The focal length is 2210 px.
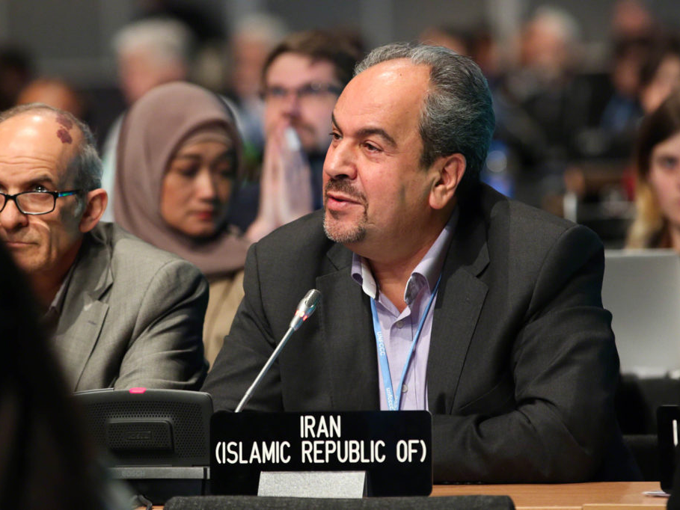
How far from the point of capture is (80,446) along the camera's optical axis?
4.86 ft

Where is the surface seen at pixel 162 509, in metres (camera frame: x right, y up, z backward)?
(-0.30, -0.43, -3.71)

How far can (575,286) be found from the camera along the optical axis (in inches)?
191

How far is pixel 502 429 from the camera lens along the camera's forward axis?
4433mm

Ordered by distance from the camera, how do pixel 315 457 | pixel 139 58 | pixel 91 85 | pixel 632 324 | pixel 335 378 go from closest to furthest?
pixel 315 457, pixel 335 378, pixel 632 324, pixel 139 58, pixel 91 85

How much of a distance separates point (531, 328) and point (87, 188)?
57.1 inches

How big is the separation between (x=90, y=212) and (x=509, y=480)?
173cm

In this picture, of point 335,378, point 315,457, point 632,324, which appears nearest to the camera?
point 315,457

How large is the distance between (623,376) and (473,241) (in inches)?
58.7

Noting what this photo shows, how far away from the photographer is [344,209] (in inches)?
199

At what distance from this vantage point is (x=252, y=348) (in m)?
5.14

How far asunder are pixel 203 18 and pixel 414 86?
16271mm

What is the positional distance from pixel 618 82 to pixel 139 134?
467 inches

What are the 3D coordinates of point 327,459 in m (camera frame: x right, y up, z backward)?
(-0.02, -0.33, -3.59)

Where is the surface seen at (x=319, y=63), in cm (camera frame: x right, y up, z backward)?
(-8, 75, -871)

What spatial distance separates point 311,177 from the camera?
346 inches

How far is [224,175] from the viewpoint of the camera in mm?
7767

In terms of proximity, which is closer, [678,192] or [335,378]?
[335,378]

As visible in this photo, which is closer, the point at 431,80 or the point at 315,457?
the point at 315,457

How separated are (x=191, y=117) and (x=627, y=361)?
2.01 meters

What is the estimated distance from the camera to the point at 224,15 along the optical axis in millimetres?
21894

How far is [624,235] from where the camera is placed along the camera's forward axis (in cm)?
1200
